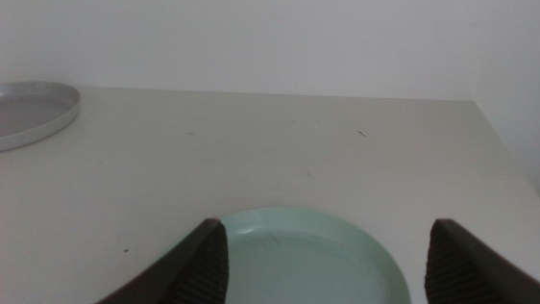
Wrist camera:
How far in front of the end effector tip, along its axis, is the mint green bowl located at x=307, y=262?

I'd say 0.183 m.

